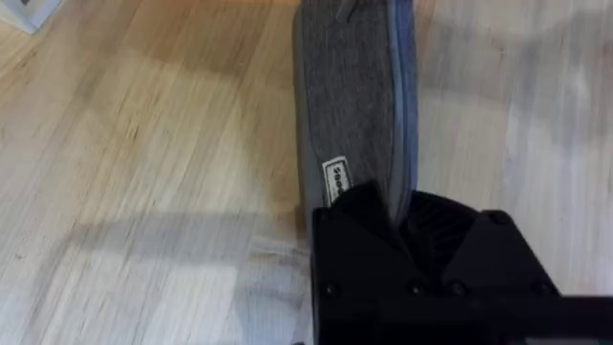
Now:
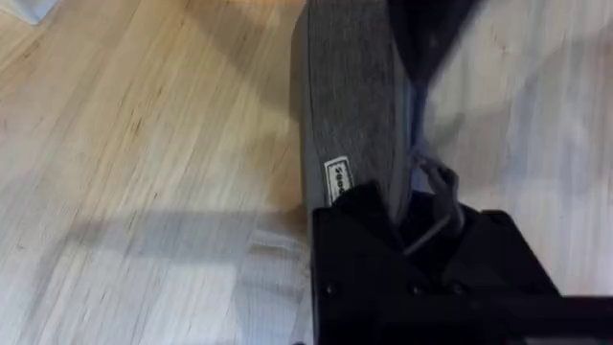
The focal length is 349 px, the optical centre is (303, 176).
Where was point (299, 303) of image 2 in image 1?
[299, 309]
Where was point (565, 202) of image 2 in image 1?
[565, 204]
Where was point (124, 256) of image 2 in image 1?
[124, 264]
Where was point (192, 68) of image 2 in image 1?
[190, 74]
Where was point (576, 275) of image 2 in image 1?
[576, 276]
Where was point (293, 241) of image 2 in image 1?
[292, 247]
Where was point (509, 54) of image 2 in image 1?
[507, 56]
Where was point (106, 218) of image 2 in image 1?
[105, 226]
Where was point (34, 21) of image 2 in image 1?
[32, 30]
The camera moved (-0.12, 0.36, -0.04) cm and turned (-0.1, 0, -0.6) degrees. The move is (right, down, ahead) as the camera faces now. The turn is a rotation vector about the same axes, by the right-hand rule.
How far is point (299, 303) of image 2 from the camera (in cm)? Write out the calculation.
In image 1: (299, 309)
Lens distortion: small
Corrected for the turn = (299, 309) rotated by (0.1, 0, 0.6) degrees = (298, 308)
Disparity in y = 308 - 303 = 5 px, too small to triangulate
Depth by eye ≈ 24.4 cm
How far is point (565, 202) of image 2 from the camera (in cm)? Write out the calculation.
In image 1: (565, 204)
Lens distortion: small
Corrected for the turn = (565, 204) rotated by (0.1, 0, 0.6) degrees = (565, 206)
Disparity in y = 206 - 202 = 4 px, too small to triangulate
Depth by eye ≈ 30.8 cm
